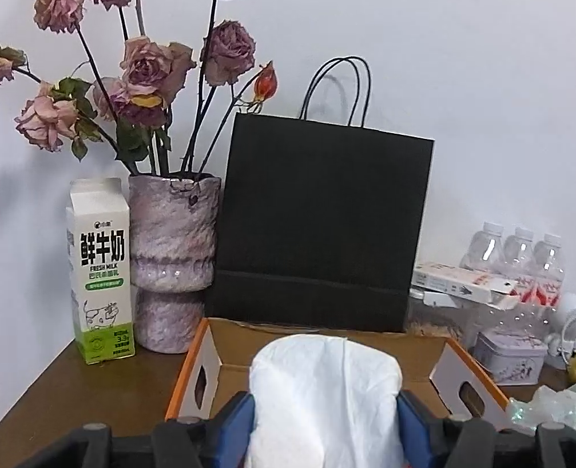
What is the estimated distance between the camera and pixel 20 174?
62.4cm

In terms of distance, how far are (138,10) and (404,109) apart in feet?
1.31

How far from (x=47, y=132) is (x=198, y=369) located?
30.2 cm

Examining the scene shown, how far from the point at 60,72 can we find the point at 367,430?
2.307 feet

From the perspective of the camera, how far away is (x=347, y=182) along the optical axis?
52.2 centimetres

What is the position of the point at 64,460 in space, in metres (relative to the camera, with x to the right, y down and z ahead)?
(-0.052, 0.049, 0.077)

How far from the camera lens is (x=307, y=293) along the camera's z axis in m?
0.54

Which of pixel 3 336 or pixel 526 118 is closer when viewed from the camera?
pixel 526 118

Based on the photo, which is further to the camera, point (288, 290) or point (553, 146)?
point (553, 146)

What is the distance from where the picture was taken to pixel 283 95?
1.999ft

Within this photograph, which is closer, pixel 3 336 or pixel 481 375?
pixel 481 375

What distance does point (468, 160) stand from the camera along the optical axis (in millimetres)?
625

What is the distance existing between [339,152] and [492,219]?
30.5 centimetres

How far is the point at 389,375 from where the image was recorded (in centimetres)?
14.3

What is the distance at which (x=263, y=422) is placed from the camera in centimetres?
12.5

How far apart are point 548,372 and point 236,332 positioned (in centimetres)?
51.9

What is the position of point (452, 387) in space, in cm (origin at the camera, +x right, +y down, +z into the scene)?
(20.5, 18.9, 48.1)

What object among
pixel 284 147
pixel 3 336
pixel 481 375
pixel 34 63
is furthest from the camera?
pixel 3 336

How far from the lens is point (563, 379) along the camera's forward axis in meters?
0.56

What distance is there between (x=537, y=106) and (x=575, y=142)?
0.10m

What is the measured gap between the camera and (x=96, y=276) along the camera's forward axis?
490 mm

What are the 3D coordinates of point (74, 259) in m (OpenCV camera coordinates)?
(-0.260, 0.023, 0.473)

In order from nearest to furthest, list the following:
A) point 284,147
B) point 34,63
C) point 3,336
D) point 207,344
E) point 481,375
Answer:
point 481,375 → point 207,344 → point 284,147 → point 34,63 → point 3,336
